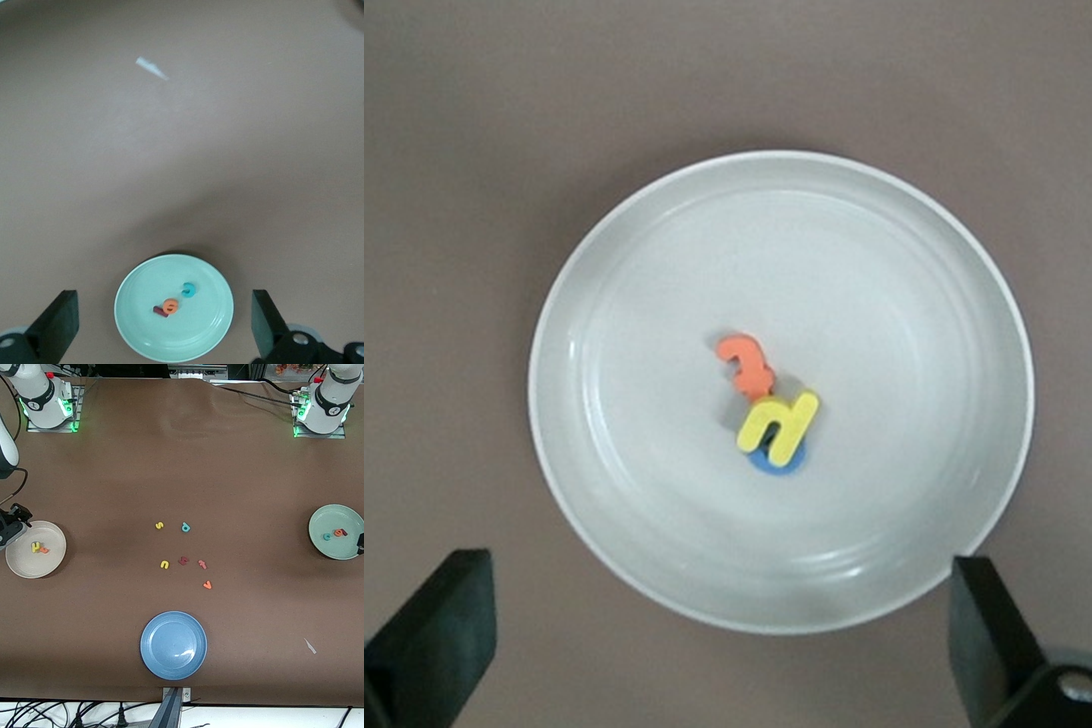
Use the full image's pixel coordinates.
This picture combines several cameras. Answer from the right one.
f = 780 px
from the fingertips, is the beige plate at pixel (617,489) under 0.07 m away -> No
